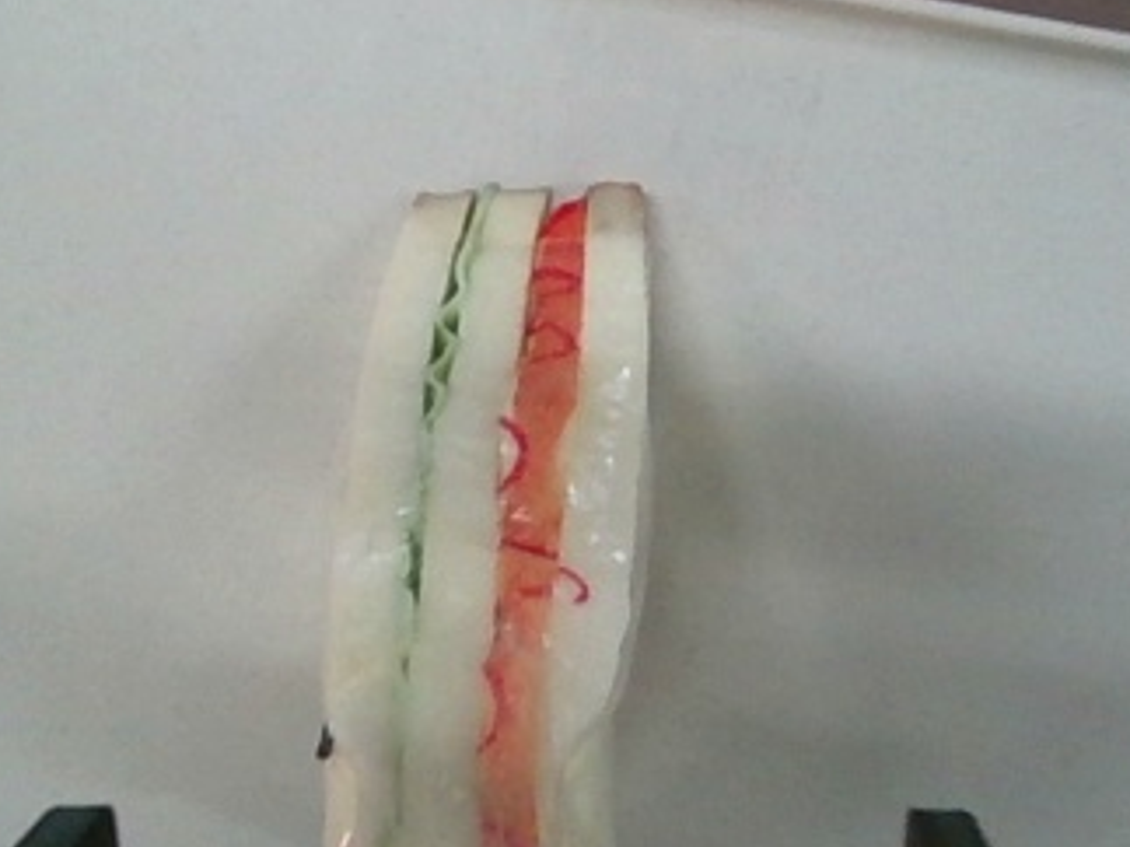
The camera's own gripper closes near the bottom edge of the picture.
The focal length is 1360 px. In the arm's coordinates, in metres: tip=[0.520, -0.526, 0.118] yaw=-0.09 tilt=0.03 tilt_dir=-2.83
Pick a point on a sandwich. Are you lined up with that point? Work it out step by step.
Sandwich: at (488, 631)
Spot straight below the gripper: (557, 661)
Gap right in the image: about -0.010 m
Gap up in the image: about 0.005 m
Image right, in the arm's axes = (cos(yaw), sin(yaw)) = (cos(-0.09), sin(-0.09)) = (0.996, -0.090)
Image up, in the arm's axes = (-sin(yaw), cos(yaw)) = (0.090, 0.996)
Move = gap right * image right + gap up * image up = -0.010 * (0.996, -0.090) + 0.005 * (0.090, 0.996) = (-0.010, 0.006) m
New position = tip + move = (0.520, -0.526) + (-0.010, 0.006) = (0.510, -0.520) m
Distance to move = sqrt((-0.010)^2 + 0.006^2) = 0.012 m
Lined up (within 0.02 m)? 0.012 < 0.02, so yes
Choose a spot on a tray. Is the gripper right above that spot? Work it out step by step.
Tray: at (1072, 344)
Spot straight below the gripper: (557, 661)
Gap right in the image: about 0.099 m
Gap up in the image: about 0.042 m
Image right, in the arm's axes = (cos(yaw), sin(yaw)) = (cos(-0.09), sin(-0.09)) = (0.996, -0.090)
Image up, in the arm's axes = (-sin(yaw), cos(yaw)) = (0.090, 0.996)
Move = gap right * image right + gap up * image up = 0.099 * (0.996, -0.090) + 0.042 * (0.090, 0.996) = (0.102, 0.033) m
New position = tip + move = (0.520, -0.526) + (0.102, 0.033) = (0.622, -0.493) m
Distance to move = sqrt(0.102^2 + 0.033^2) = 0.107 m
Lined up (within 0.02 m)? 0.107 >= 0.02, so no
